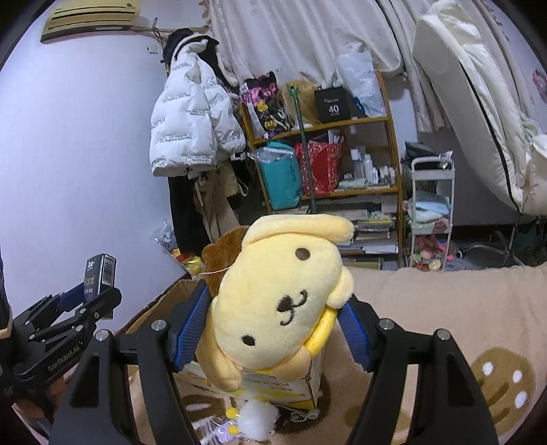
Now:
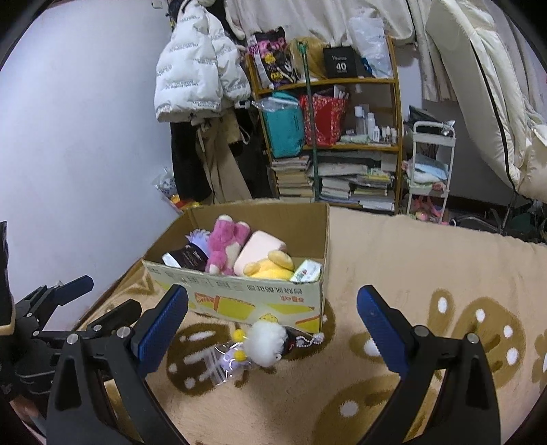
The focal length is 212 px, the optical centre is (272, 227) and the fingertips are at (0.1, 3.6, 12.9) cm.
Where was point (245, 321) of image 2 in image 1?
[240, 397]
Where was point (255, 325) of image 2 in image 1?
[248, 404]
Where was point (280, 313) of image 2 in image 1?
[272, 397]
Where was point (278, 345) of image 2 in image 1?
[271, 423]
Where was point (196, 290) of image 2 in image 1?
[188, 367]
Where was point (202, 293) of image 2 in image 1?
[194, 372]
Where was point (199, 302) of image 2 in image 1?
[192, 378]
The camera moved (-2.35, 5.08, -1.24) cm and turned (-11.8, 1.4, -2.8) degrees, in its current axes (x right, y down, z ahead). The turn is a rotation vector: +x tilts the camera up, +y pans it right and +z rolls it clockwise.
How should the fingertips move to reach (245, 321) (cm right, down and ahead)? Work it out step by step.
Same point in image 1: (240, 397)
Lens distortion: too large to triangulate
Depth by eye ≈ 27.0 cm
Right of the camera ≈ -3.7 cm
Down from the camera ≈ 13.0 cm
From the fingertips = (right, down, depth) - fingertips = (-3.7, 13.0, 27.0) - (0.1, 3.6, 12.9) = (-3.8, 9.4, 14.1) cm
If I closed now, would that point be between the fingertips? no
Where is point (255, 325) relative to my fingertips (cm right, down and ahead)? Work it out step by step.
Same point in image 1: (248, 404)
Lens distortion: too large to triangulate
Depth by eye ≈ 23.2 cm
Right of the camera ≈ -2.0 cm
Down from the camera ≈ 11.7 cm
From the fingertips = (right, down, depth) - fingertips = (-2.0, 11.7, 23.2) - (0.1, 3.6, 12.9) = (-2.1, 8.1, 10.3) cm
If I closed now, would that point be between the fingertips? no
